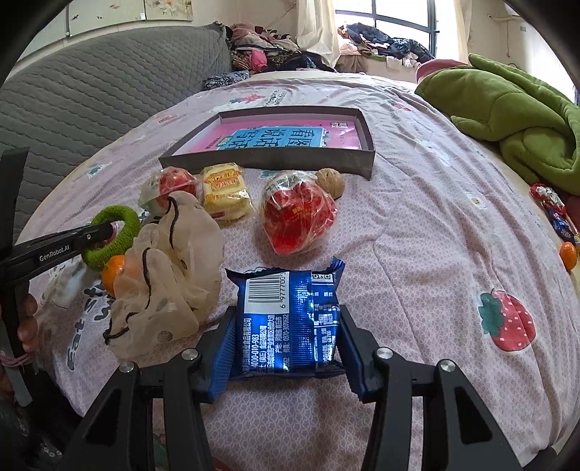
the surface at <401, 278>-the surface at <309, 137> closer to camera = surface at <401, 278>
foreground pick, the surface at <101, 201> vs the surface at <374, 382> = surface at <374, 382>
the surface at <313, 83>-the surface at <415, 142> closer to camera = surface at <415, 142>
depth reading for the surface at <381, 206> (metres) = 0.200
